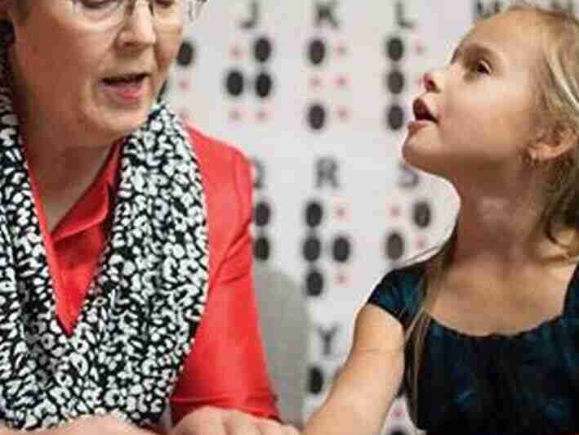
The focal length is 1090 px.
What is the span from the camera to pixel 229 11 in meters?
1.39

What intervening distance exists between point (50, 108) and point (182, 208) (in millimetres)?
154

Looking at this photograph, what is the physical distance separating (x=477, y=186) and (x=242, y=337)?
0.26 metres

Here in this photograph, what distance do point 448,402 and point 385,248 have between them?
353 mm

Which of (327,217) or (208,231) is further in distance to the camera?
(327,217)

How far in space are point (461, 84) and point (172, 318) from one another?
328 millimetres

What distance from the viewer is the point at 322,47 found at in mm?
1356

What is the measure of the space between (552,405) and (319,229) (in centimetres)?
49

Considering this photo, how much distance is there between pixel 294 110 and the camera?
1.36 meters

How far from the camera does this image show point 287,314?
4.39ft

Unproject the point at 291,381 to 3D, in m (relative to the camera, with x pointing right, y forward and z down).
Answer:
(0.00, 1.33, 0.20)

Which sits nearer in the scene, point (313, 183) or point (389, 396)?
point (389, 396)

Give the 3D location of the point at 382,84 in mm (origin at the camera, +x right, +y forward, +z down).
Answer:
(112, 1316, -160)

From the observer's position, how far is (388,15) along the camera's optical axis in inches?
52.1

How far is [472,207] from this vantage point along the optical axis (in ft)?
3.20

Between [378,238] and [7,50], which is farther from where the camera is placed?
[378,238]

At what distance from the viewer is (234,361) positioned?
1000 millimetres

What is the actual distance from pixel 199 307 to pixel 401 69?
18.5 inches

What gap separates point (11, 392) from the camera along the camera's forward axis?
35.0 inches

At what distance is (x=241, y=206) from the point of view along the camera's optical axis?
1.07 meters

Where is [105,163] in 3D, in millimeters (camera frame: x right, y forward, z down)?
(-171, 1008, -51)
